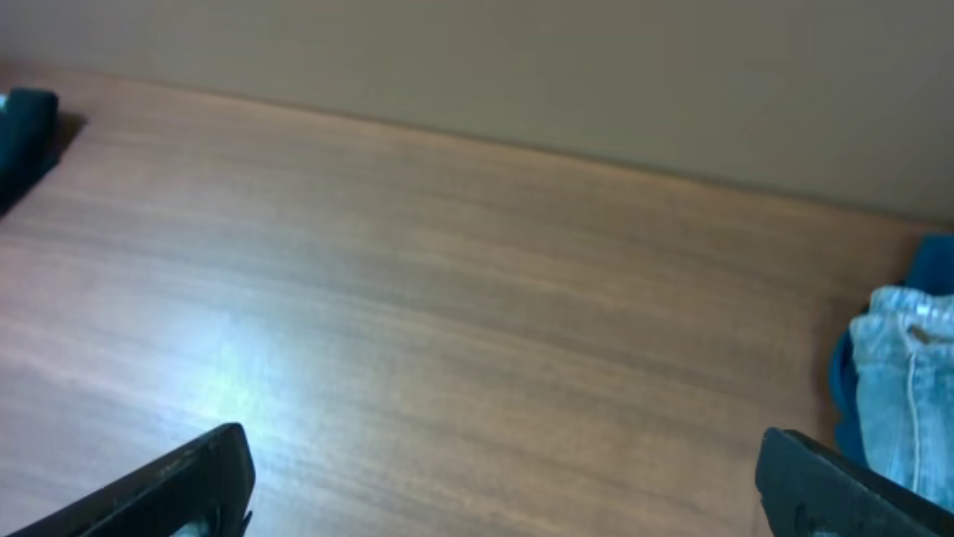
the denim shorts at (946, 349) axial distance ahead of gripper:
263mm
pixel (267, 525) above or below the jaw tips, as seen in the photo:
below
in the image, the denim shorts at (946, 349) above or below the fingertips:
above
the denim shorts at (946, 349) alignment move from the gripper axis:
right: 325mm, then down: 156mm
